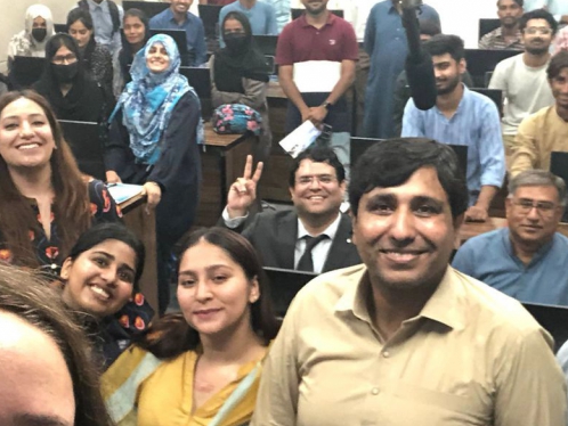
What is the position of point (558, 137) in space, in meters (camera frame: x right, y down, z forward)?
(1.39, -0.38, 4.89)

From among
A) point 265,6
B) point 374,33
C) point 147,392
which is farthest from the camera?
point 265,6

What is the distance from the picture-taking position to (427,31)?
22.8ft

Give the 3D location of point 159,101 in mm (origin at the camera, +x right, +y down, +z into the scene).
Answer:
(-628, -557, 4770)

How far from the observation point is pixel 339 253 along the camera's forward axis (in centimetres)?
346

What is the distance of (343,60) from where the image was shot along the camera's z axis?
253 inches

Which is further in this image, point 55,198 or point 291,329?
point 55,198

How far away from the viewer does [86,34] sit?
22.6 feet

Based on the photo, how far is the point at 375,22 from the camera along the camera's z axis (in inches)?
275

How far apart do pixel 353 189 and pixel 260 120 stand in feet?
14.7

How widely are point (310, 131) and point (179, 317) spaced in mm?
2765

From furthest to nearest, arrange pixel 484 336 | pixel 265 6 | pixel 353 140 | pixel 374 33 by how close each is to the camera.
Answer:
pixel 265 6
pixel 374 33
pixel 353 140
pixel 484 336

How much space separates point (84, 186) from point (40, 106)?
11.5 inches

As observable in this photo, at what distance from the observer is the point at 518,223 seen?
132 inches

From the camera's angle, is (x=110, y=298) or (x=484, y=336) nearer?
(x=484, y=336)

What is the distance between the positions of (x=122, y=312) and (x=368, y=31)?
191 inches

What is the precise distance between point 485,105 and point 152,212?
1.74 meters

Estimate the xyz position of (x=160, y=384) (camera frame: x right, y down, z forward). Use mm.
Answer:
(-295, 409, 2241)

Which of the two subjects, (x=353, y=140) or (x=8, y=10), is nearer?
(x=353, y=140)

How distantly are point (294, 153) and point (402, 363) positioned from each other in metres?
3.01

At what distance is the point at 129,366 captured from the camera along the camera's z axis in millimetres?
2306

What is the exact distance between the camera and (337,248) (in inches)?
137

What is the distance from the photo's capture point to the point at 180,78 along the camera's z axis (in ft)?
15.8
